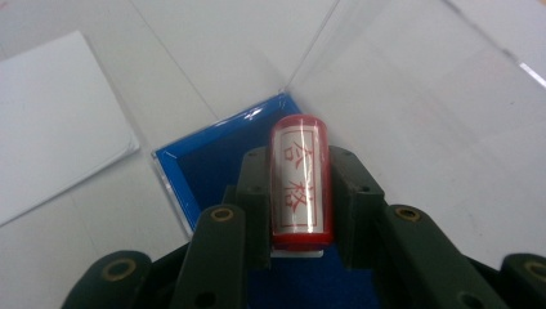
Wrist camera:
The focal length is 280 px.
depth of point (183,207) = 14 centimeters
depth of the red stamp @ (299,180) = 9 centimeters
depth of point (250,169) = 9 centimeters
depth of point (120,166) = 16 centimeters
